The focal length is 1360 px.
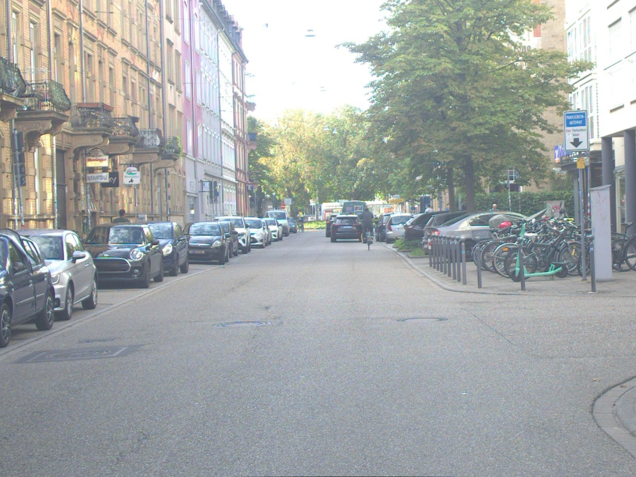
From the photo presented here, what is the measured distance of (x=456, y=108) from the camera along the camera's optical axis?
44239 millimetres

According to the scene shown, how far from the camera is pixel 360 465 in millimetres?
8290

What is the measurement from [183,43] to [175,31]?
2.26 metres

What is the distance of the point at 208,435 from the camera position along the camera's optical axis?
30.9 feet

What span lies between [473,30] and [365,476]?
37.9 meters

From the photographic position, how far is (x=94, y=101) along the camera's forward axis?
4754 cm

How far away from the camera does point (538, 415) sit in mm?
10208

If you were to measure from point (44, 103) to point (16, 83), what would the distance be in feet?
22.8

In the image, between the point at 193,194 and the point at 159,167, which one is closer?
the point at 159,167

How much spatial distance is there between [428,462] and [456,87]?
38.3m

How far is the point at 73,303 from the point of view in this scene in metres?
20.9

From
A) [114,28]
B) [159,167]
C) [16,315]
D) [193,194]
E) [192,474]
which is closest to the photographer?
[192,474]

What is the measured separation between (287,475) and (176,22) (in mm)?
63053

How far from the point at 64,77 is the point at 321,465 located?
35.9 meters

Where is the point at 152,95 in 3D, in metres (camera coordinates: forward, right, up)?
(62.35, -7.55, 6.50)

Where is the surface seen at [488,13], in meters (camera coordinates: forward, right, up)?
(43.81, 5.50, 7.19)

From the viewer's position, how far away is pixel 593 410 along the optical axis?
1041 cm

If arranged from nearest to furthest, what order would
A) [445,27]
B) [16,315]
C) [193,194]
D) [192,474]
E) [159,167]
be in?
[192,474], [16,315], [445,27], [159,167], [193,194]

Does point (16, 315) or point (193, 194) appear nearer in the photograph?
point (16, 315)

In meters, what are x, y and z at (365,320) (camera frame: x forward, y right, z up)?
(18.73, 0.65, -1.13)

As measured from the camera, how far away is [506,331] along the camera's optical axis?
54.2 feet

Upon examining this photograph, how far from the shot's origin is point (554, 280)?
26659 mm

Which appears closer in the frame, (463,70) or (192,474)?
(192,474)
